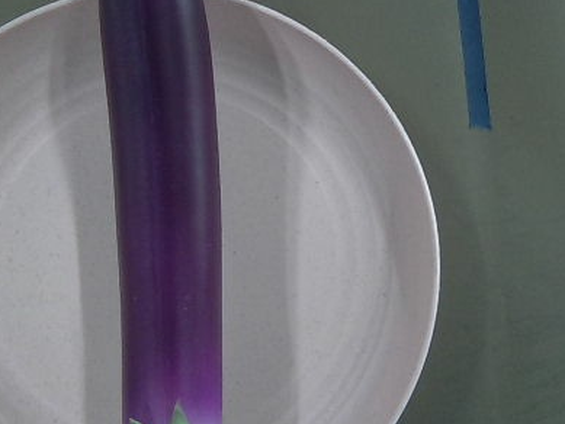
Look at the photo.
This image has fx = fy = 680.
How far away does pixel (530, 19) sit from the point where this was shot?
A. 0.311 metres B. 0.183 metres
A

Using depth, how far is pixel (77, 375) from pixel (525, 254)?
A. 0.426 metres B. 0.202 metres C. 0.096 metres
B

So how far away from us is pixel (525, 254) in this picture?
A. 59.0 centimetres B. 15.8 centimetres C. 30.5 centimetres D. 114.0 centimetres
C

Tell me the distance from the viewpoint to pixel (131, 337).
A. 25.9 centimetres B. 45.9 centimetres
A

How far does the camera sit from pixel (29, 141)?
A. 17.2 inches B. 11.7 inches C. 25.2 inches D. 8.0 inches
B

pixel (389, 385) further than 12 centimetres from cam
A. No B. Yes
B

